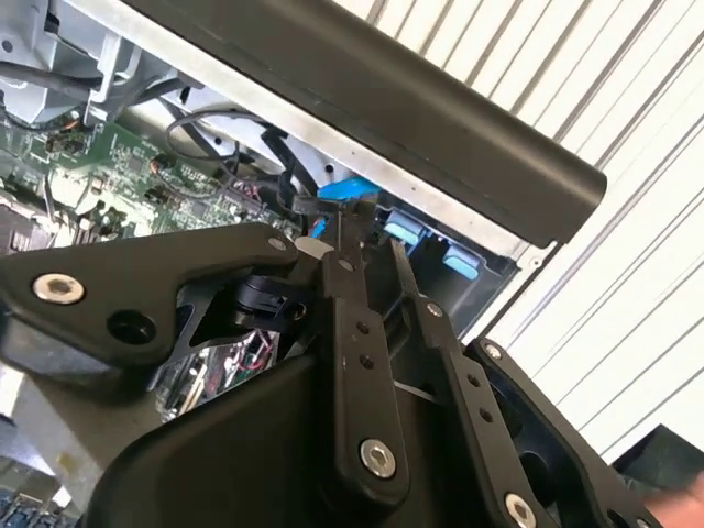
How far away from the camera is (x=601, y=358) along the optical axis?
38.6 centimetres

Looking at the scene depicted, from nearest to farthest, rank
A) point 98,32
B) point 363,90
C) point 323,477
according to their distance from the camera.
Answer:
point 323,477
point 363,90
point 98,32

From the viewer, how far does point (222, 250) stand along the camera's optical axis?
0.103 m

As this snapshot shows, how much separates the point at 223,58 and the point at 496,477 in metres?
0.165

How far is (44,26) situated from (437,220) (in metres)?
0.236

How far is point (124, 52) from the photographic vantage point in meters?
0.184

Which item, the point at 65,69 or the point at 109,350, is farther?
the point at 65,69

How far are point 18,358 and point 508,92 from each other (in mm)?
321

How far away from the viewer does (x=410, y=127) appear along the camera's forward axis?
0.551 ft

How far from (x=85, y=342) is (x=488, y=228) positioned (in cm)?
15.4

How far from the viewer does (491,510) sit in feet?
0.212

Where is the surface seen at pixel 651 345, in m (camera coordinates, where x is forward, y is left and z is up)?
(0.374, -0.262, -0.073)

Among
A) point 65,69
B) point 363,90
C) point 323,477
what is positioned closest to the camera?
point 323,477

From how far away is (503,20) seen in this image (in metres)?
0.287

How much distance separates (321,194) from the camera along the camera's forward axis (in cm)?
19.3

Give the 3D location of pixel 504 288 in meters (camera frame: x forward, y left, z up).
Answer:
(0.193, -0.068, -0.012)

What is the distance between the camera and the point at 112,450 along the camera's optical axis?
0.061m

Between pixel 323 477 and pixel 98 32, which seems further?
pixel 98 32

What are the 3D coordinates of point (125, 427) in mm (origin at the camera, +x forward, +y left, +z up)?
(65, 34, -25)

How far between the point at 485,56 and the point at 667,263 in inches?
8.57

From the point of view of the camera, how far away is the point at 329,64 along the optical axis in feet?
0.534
